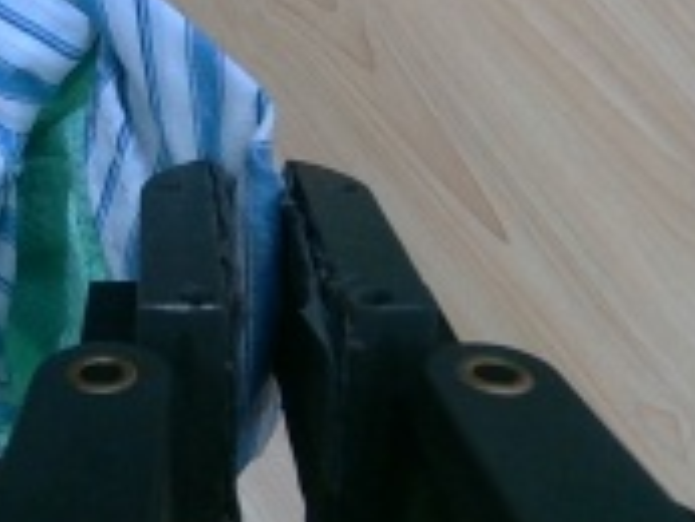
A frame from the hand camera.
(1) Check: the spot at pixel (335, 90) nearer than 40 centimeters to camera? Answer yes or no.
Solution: yes
